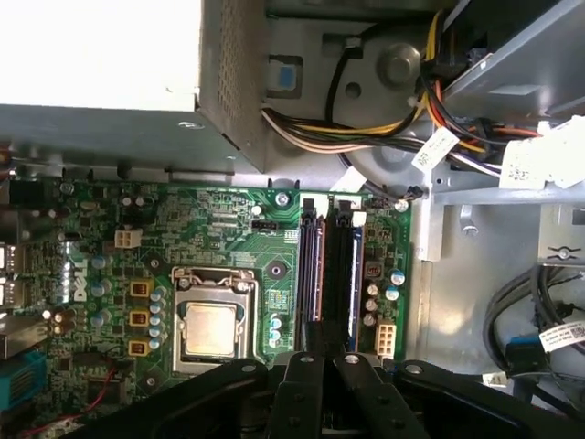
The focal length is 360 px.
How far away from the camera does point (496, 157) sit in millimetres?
203

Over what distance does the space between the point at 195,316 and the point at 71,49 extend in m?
0.17

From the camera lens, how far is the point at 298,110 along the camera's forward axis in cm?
22.5

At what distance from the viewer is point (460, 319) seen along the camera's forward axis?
0.24 metres

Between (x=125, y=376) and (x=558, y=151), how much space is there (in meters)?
0.25

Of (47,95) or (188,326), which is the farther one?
(188,326)

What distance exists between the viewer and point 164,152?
147 mm

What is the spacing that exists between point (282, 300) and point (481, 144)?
14.6 cm

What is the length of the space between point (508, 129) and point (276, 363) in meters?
0.19

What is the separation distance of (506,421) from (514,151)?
0.09 meters

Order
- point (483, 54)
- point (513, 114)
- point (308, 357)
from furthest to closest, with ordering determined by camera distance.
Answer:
1. point (513, 114)
2. point (483, 54)
3. point (308, 357)

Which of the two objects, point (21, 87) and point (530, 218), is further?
point (530, 218)

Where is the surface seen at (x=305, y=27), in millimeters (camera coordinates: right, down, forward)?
(8, -122, 223)

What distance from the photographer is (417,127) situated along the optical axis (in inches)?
8.70

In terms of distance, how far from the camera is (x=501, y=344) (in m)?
0.24

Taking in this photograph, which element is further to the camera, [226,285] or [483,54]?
[226,285]

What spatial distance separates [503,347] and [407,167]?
5.35 inches

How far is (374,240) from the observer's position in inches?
8.68

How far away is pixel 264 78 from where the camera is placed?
8.19 inches

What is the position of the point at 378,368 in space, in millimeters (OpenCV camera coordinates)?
(27, 46, 114)

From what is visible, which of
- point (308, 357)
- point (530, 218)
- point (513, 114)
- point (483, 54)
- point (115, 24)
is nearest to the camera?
point (115, 24)

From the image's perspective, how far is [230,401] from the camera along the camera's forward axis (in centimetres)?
9.7

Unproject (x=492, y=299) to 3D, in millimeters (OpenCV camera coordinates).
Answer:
(131, 50, 236)
